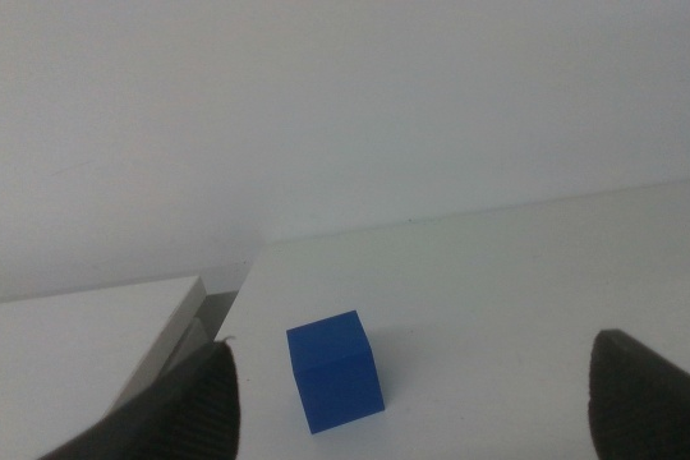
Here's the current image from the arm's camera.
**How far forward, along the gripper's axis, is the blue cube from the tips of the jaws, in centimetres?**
20.1 cm

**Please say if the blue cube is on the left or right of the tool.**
left

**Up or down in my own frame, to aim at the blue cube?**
down

